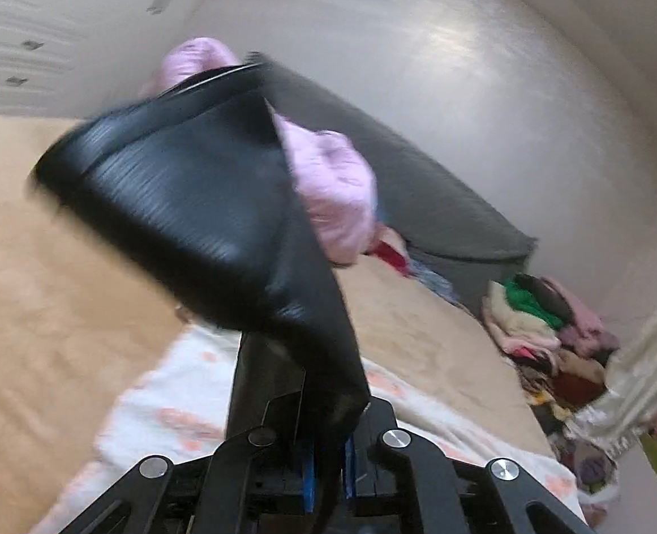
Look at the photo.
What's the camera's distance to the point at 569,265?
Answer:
Approx. 6.8 ft.
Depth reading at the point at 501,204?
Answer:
Approx. 6.8 ft.
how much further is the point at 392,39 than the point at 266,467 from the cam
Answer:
Approx. 6.0 ft.
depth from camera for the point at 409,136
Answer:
Approx. 6.7 ft.
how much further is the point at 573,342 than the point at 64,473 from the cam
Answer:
Approx. 4.4 ft.
